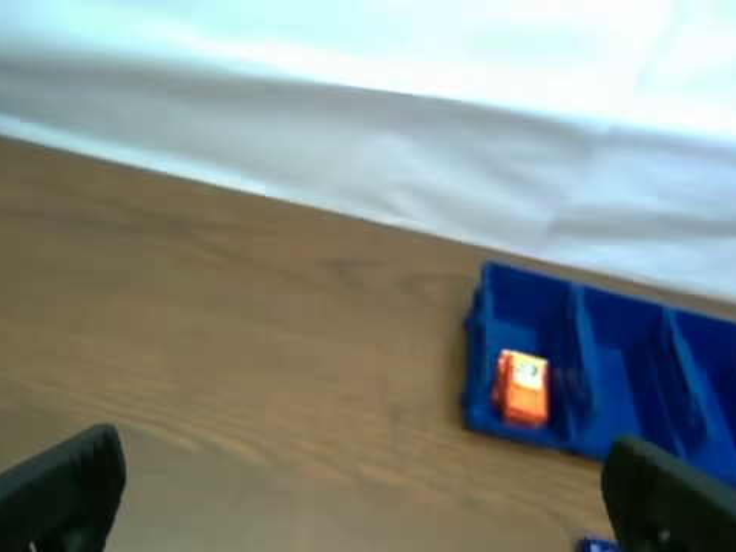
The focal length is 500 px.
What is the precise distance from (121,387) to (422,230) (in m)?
0.404

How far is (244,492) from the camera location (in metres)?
0.392

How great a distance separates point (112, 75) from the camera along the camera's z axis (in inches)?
22.40

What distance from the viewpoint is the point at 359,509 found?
40.0 centimetres

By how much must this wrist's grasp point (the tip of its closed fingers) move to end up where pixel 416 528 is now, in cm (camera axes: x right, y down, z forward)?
(4.1, 16.7, 30.3)

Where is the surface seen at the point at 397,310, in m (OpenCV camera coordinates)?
(0.033, 0.039, 0.559)

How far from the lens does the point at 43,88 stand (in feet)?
1.948

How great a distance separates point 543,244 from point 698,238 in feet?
0.585

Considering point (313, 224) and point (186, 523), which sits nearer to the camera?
point (186, 523)

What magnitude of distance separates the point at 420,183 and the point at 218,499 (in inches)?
16.07

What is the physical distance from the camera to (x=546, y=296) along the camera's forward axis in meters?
0.535

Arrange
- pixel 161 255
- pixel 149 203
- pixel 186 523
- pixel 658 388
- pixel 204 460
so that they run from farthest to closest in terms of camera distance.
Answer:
1. pixel 149 203
2. pixel 161 255
3. pixel 658 388
4. pixel 204 460
5. pixel 186 523

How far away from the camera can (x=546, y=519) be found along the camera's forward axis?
42.3cm

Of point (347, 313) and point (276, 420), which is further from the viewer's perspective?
point (347, 313)

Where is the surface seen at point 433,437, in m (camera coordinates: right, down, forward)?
(0.060, 0.148, 0.457)

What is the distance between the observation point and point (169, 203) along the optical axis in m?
0.615

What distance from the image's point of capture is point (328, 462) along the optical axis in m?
0.424

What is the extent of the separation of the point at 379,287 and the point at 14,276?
0.385 m

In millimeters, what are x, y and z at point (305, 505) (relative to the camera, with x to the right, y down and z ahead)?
(-50, 184, 396)

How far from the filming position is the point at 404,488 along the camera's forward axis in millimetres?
420

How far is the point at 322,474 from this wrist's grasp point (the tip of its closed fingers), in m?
0.346

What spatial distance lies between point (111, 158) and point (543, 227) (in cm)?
57.2

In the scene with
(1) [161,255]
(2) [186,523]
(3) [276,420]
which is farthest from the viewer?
(1) [161,255]

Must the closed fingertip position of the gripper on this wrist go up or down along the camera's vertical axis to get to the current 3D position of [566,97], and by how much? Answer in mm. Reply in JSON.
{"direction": "up", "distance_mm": 218}

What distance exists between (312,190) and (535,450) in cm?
39.8

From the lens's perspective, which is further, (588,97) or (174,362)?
(588,97)

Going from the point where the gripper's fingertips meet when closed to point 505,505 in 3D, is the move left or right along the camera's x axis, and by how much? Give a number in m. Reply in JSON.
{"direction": "right", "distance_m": 0.120}
